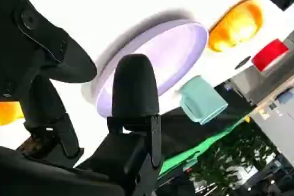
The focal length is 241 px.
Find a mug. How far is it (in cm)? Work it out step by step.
Pixel: (202, 98)
Opposite edges: (185, 114), (213, 88)
Apparent size = sqrt((213 - 185)**2 + (114 - 88)**2) = 38 px
Physical size ~ 8.7 cm
Depth = focal length * physical size / apparent size = 241 * 8.7 / 38 = 55.2 cm
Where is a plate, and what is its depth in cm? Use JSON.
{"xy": [169, 49], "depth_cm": 35.7}
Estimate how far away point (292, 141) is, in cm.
217.3
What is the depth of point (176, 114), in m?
1.13
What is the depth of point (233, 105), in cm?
116.8
